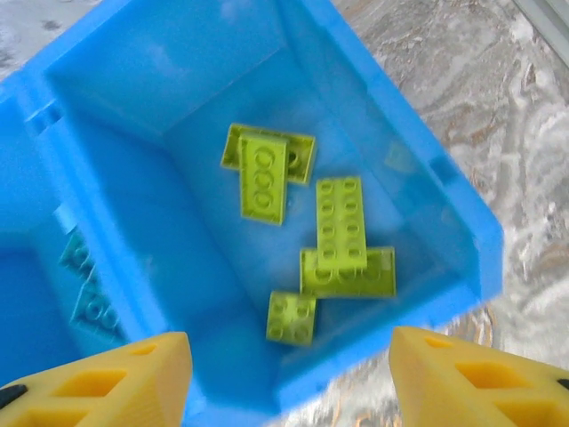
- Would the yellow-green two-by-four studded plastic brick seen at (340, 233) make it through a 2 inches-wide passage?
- yes
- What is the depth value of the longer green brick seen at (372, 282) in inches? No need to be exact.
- around 9 inches
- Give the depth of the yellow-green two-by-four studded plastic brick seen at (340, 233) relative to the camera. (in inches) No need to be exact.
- around 9 inches
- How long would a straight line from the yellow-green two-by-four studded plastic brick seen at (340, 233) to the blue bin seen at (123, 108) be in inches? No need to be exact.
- around 7 inches
